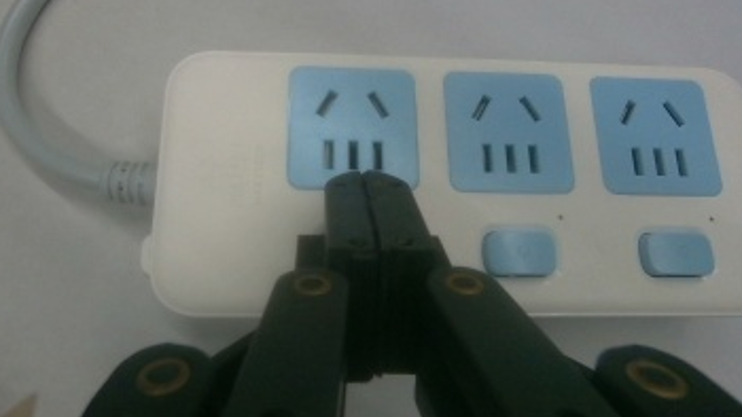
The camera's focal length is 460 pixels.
Measure the width of the blue switch at <677, 250> from the image.
[A] 11 millimetres
[B] 24 millimetres
[C] 113 millimetres
[D] 52 millimetres
A

Whats the length of the blue switch at <677, 250>
19 millimetres

Depth to the white power strip at <581, 168>, please.
[A] 78 millimetres
[B] 121 millimetres
B

